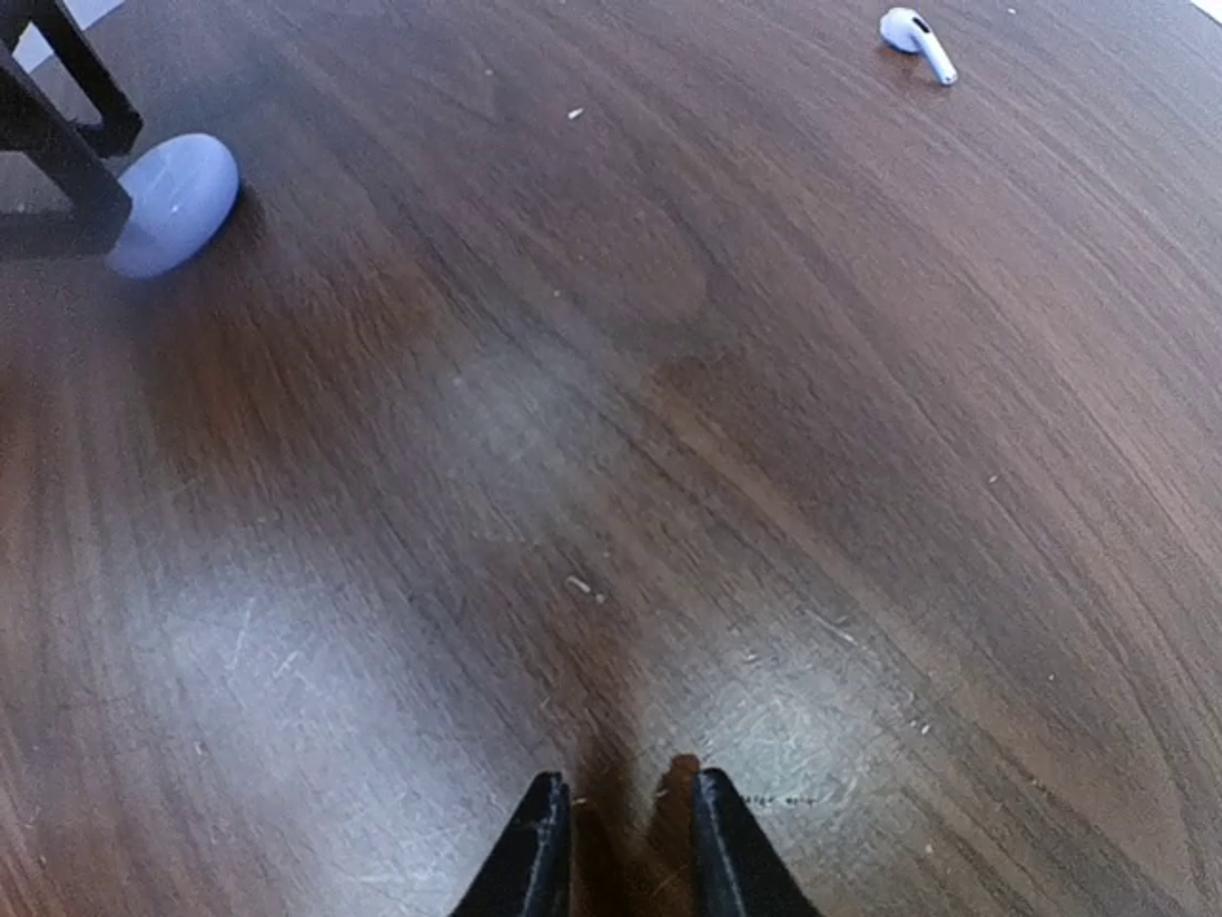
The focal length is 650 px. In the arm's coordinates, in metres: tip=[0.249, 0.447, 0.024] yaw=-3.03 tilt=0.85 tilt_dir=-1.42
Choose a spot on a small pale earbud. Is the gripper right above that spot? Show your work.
Small pale earbud: pixel (902, 27)
Spot straight below the gripper: (633, 796)
Offset right in the image: about 0.096 m
Offset up in the image: about 0.208 m
Image right, in the arm's axes = (cos(yaw), sin(yaw)) = (cos(-3.03), sin(-3.03)) = (-0.994, -0.111)
Image up, in the arm's axes = (-sin(yaw), cos(yaw)) = (0.111, -0.994)
Move = offset right * image right + offset up * image up = 0.096 * (-0.994, -0.111) + 0.208 * (0.111, -0.994) = (-0.072, -0.217) m
Target = tip + move = (0.249, 0.447) + (-0.072, -0.217) = (0.177, 0.230) m
Distance to move = sqrt((-0.072)^2 + (-0.217)^2) = 0.229 m
Lined up (within 0.02 m)? 0.229 >= 0.02, so no
